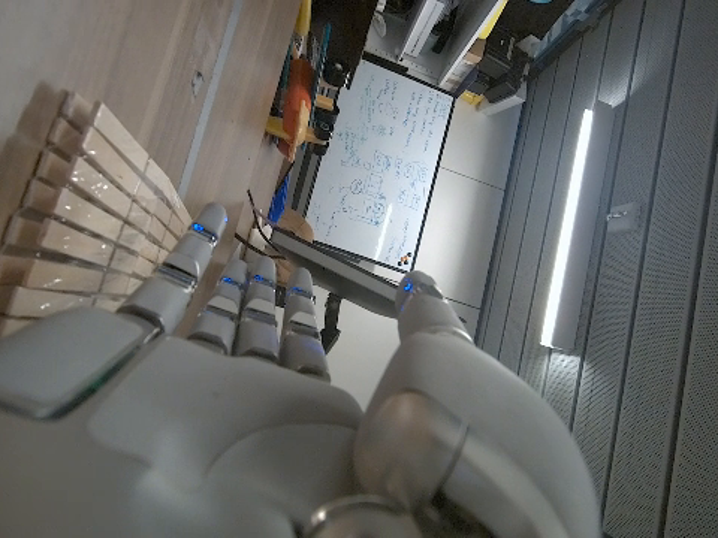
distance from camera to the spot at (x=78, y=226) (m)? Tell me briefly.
Maybe 0.12 meters.
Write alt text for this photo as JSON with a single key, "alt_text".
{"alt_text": "Tilted view over a grey robotic hand with small blue lights on its fingers, with a wooden table, pale wrapped blocks and a whiteboard covered in writing beyond it."}
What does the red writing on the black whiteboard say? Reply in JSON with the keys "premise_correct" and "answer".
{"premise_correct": false, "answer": "The board is white, not black, and the writing on it is mostly blue or green rather than red. It is too blurry to read."}
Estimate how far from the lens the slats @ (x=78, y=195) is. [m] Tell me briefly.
I'd estimate 0.12 meters.
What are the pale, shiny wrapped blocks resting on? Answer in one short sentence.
They are resting on a wood-coloured tabletop.
